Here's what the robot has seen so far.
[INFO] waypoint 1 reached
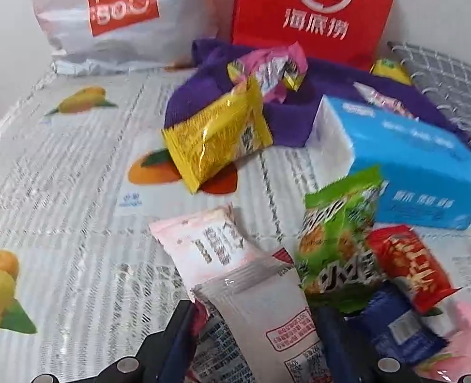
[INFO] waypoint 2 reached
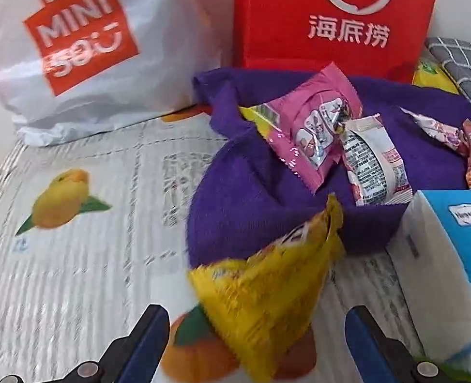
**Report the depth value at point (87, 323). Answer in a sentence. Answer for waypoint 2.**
The depth is 5.7 inches.

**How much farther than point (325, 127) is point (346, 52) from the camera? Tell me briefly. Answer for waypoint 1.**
Around 7.1 inches deeper.

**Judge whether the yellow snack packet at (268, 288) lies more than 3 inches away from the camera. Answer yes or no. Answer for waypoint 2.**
Yes

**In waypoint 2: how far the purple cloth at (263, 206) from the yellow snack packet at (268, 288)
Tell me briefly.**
Straight line: 2.0 inches.

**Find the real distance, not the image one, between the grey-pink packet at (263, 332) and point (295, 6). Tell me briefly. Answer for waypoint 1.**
Somewhere around 16.4 inches.

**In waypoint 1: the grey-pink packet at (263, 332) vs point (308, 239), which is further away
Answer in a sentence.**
Point (308, 239) is the farther one.

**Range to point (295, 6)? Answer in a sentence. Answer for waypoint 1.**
Its depth is about 14.1 inches.

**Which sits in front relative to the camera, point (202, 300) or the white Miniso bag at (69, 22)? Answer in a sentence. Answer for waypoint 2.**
It's point (202, 300).

